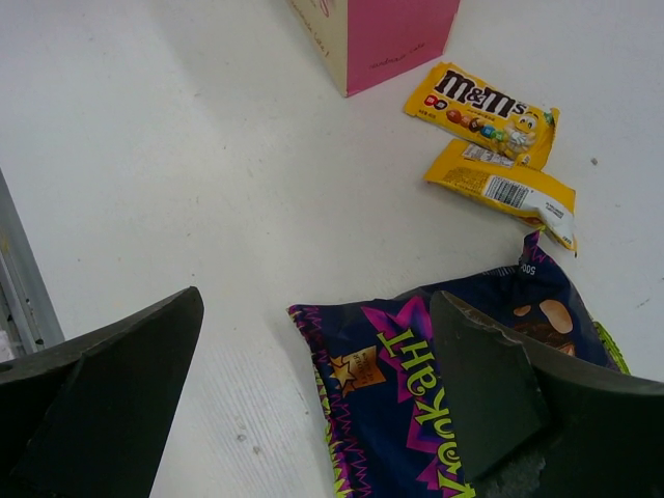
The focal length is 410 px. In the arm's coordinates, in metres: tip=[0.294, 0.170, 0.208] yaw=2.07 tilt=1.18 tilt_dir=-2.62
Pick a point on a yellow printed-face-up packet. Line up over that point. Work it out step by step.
Yellow printed-face-up packet: pixel (452, 99)
Spot straight below the gripper: (331, 338)
Offset right in the picture ~ 0.107 m
Offset up in the picture ~ 0.215 m
Picture right, in the arm's axes = (cos(yaw), sin(yaw)) = (cos(2.07), sin(2.07)) = (-0.479, 0.878)
Picture up, in the arm's axes = (-sin(yaw), cos(yaw)) = (-0.878, -0.479)
Move = offset right * picture right + offset up * picture up = 0.107 * (-0.479, 0.878) + 0.215 * (-0.878, -0.479) = (-0.240, -0.009) m
New position = tip + move = (0.294, 0.170) + (-0.240, -0.009) = (0.054, 0.161) m
Length of the move = sqrt((-0.240)**2 + (-0.009)**2) = 0.240 m
Lined up before moving (within 0.02 m)? 0.240 >= 0.02, so no
